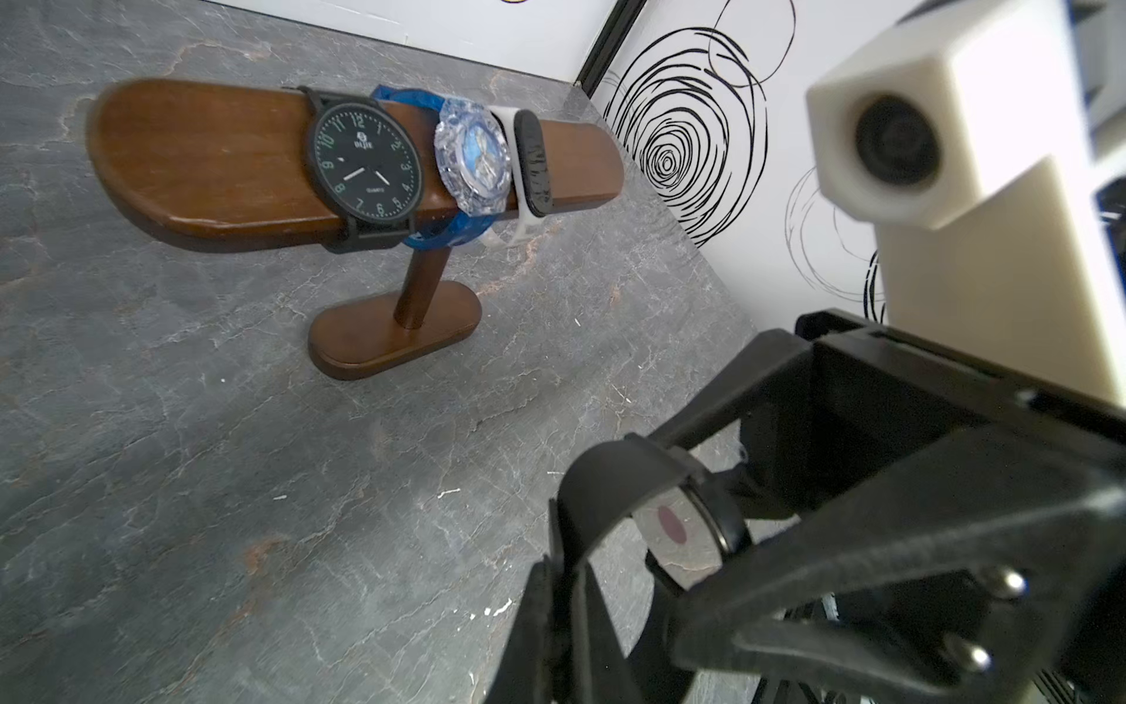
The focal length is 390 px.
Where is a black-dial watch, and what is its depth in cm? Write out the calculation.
Position in the image: (363, 163)
Endpoints: (307, 166), (418, 153)
Apparent size = √((418 − 307)² + (166 − 153)²) = 112 px
Actual size ≈ 4.0 cm
Depth = focal length × actual size ÷ apparent size = 390 × 4.0 ÷ 112 = 13.9 cm
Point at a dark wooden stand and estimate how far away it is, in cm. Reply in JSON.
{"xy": [200, 158], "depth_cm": 11.7}
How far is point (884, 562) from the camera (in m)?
0.074
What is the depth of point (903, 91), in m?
0.073
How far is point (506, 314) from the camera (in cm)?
35.7
